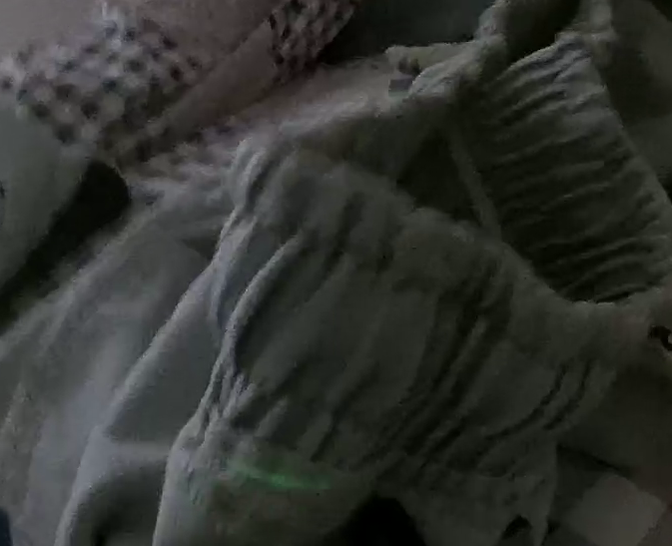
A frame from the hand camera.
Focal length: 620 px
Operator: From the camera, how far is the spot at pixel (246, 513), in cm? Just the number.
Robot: 9.3
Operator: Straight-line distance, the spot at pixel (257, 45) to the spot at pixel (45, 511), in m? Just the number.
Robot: 0.895
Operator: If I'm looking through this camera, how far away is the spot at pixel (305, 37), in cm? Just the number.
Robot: 101.4
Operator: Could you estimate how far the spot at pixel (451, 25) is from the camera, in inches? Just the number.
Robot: 38.1
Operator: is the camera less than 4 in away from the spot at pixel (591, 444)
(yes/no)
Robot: No.
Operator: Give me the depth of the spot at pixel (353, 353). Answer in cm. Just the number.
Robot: 9.4
